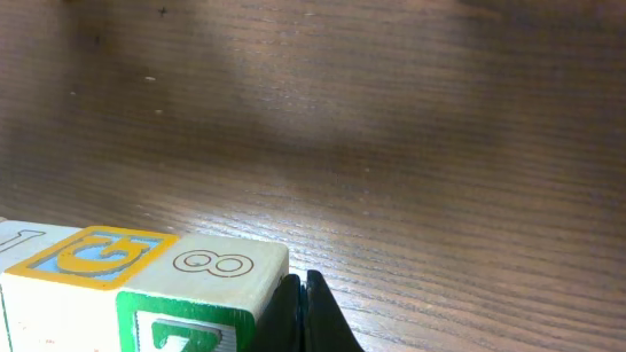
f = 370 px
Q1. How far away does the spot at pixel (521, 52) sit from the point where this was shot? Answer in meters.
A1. The camera is 0.168 meters from the spot at pixel (521, 52).

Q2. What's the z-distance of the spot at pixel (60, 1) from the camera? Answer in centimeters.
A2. The spot at pixel (60, 1) sits about 18.9 centimeters away.

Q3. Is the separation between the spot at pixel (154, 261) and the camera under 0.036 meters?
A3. No.

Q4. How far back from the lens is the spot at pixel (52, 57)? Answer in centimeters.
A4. 18.8 centimeters.

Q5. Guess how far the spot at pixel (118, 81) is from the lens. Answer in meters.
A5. Around 0.184 meters.

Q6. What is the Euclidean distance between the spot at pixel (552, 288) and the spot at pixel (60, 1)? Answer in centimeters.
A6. Straight line: 27.7 centimeters.

